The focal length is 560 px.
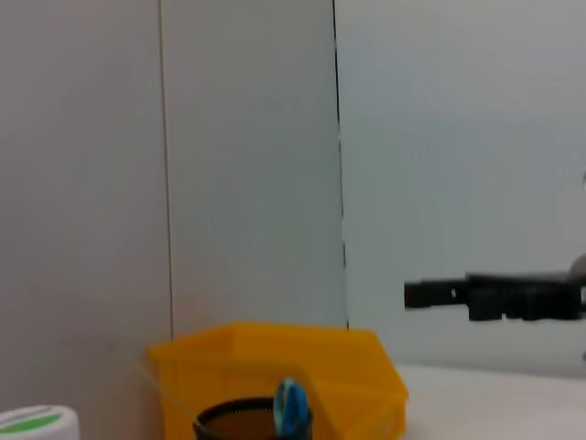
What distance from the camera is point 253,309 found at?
724mm

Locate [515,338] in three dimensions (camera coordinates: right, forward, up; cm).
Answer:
(33.2, 81.6, -16.9)

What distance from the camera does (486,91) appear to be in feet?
2.806

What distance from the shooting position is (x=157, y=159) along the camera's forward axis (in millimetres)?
599

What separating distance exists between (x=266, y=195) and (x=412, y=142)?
28.3 cm

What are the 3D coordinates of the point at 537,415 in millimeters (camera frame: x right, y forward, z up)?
(292, 654, -225)

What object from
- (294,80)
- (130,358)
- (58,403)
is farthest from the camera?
(294,80)

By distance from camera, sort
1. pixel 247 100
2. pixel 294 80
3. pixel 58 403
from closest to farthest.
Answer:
pixel 58 403
pixel 247 100
pixel 294 80

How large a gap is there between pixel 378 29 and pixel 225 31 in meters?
0.330

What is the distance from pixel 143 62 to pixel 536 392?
63.6 centimetres

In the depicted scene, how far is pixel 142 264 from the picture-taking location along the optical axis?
1.880 ft

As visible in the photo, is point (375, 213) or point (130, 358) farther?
point (375, 213)

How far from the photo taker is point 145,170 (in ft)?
1.917

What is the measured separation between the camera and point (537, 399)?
0.712m

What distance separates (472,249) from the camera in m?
0.847

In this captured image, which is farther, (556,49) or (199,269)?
(556,49)

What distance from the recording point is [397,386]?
55.0 centimetres

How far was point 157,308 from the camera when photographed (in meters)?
0.586

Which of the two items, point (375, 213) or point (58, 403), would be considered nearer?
point (58, 403)

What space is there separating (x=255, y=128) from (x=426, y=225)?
321 millimetres

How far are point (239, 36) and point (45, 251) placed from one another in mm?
399

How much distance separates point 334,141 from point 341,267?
8.40 inches

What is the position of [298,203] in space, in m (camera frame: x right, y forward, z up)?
(0.017, 0.833, 0.029)
